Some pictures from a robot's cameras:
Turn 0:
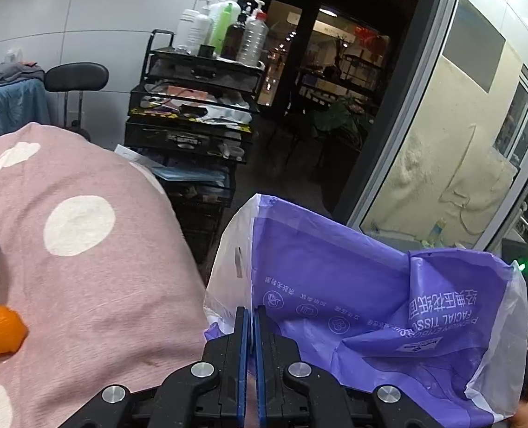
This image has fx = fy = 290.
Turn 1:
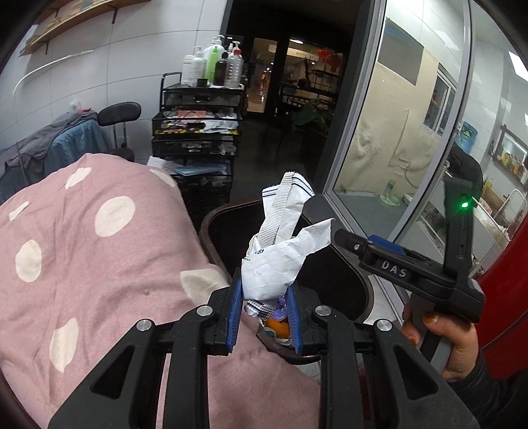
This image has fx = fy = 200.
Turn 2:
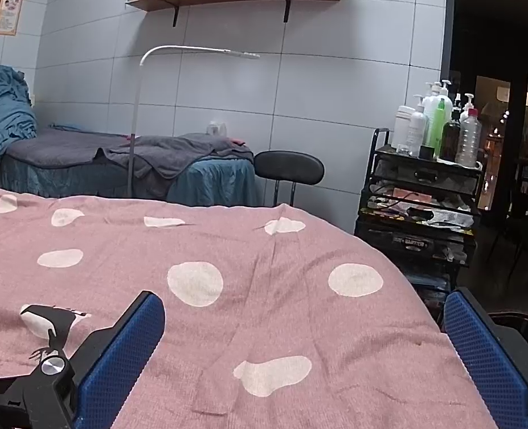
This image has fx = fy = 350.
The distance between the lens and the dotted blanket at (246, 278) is 43.7 centimetres.
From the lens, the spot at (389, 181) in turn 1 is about 183.0 centimetres away.
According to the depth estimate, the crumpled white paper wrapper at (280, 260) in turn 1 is 10.7 centimetres from the camera.
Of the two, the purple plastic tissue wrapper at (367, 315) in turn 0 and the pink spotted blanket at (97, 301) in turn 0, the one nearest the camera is the purple plastic tissue wrapper.
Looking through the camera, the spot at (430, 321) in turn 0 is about 11.8 centimetres away.
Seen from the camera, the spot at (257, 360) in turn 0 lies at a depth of 8.2 centimetres.
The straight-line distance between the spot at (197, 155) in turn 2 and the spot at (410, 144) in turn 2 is 73.3 centimetres.
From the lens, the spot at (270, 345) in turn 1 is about 20.4 centimetres away.
